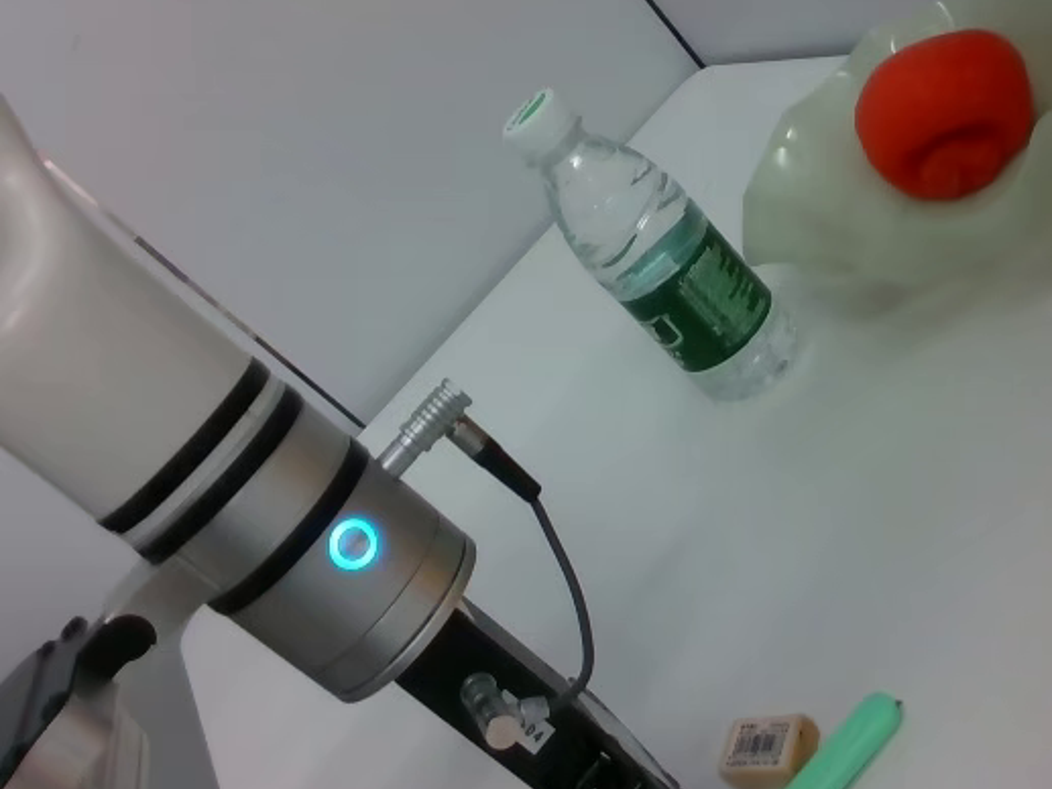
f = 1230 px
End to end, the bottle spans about 0.18 metres.
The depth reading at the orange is 0.59 metres.
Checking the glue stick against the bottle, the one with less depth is the glue stick.
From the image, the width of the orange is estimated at 0.08 metres.
